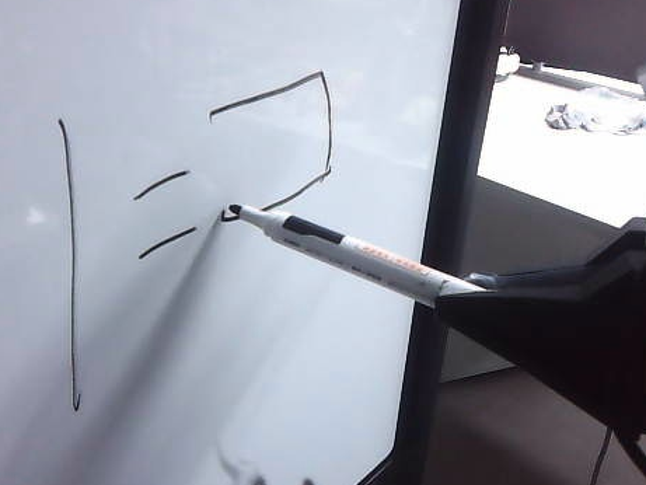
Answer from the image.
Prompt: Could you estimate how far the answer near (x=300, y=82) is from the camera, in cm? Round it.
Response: 31 cm.

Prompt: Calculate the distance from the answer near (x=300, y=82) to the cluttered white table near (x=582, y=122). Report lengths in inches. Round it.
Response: 39 in.

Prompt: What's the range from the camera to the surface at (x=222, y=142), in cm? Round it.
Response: 29 cm.

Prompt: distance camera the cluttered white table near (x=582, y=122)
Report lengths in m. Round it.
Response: 1.16 m.

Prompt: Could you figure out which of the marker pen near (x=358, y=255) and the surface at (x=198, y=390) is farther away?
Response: The surface at (x=198, y=390).

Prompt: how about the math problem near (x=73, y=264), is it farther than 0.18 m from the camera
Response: Yes.

